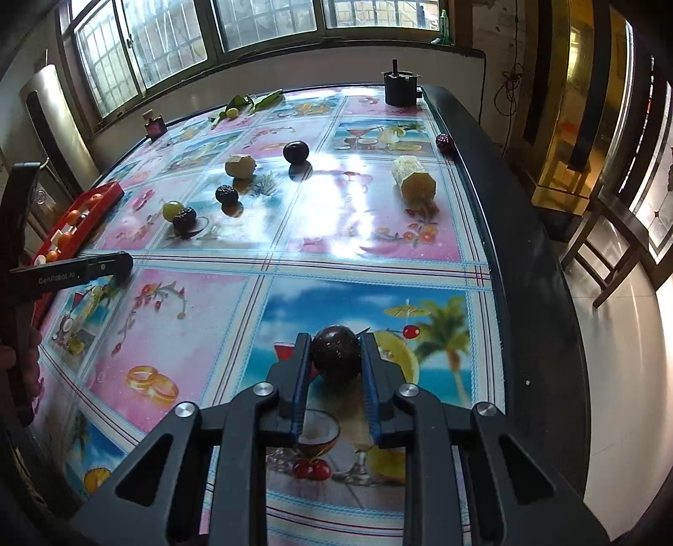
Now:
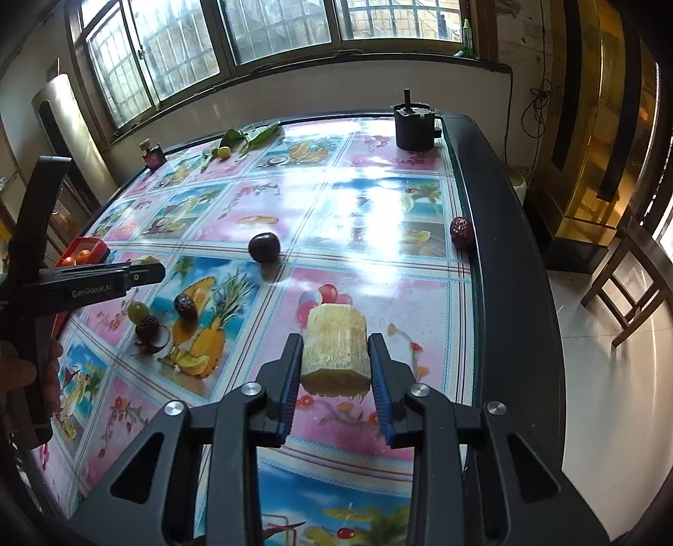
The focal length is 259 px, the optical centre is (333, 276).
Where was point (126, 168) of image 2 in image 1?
[111, 157]
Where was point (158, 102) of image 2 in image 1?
[144, 89]
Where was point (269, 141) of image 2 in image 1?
[274, 104]
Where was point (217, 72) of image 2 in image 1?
[204, 58]
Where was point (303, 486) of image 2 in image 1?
[361, 294]
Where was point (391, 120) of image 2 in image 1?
[379, 87]
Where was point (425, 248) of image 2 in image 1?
[419, 153]
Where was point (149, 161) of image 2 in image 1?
[151, 131]
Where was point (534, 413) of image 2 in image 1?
[527, 236]
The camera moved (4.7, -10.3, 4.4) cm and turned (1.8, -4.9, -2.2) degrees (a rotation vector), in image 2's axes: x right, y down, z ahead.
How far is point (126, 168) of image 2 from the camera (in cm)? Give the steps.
In image 1: (111, 157)
Lens distortion: too large to triangulate
Depth ~ 143.6 cm
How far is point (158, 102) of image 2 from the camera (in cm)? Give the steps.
In image 1: (144, 89)
Lens distortion: too large to triangulate
Depth ~ 115.0 cm
